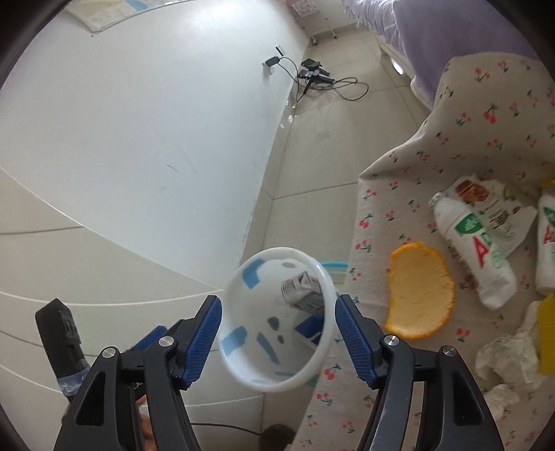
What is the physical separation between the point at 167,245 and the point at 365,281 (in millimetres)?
447

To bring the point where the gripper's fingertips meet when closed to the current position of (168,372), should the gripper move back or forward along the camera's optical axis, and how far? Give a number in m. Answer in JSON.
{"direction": "back", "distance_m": 0.072}

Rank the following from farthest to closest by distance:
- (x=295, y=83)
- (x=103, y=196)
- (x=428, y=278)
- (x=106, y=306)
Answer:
(x=295, y=83) > (x=103, y=196) > (x=106, y=306) > (x=428, y=278)

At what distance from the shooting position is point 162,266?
349mm

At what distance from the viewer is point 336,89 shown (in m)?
0.953

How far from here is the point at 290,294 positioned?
32.0cm

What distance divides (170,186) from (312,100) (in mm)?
992

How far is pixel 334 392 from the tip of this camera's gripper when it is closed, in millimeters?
120

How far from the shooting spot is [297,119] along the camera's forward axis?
3.303 ft

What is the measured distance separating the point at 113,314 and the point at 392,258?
1.247ft

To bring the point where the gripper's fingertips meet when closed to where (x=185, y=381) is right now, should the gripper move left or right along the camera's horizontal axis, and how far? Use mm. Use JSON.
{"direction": "left", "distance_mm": 35}

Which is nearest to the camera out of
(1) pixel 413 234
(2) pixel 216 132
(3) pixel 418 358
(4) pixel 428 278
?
(3) pixel 418 358

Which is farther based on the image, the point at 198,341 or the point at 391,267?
the point at 391,267

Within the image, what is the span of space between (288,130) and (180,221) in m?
0.755

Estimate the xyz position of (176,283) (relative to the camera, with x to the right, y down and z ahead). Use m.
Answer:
(-0.195, 0.074, 0.369)

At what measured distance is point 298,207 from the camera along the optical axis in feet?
2.412

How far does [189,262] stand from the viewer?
51.6cm

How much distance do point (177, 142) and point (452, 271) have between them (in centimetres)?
63.0

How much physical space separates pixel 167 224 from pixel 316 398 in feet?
1.557

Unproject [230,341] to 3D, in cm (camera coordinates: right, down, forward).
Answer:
(-7.4, 14.7, 29.5)

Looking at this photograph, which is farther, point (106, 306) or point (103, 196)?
point (103, 196)

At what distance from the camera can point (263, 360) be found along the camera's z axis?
310mm

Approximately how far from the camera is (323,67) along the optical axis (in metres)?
1.212

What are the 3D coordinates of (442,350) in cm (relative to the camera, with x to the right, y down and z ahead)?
(6.8, 4.5, 6.1)

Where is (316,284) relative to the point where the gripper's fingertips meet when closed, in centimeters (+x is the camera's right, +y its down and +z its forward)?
(5.2, 2.2, 17.1)

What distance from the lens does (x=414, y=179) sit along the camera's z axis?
20.1 centimetres
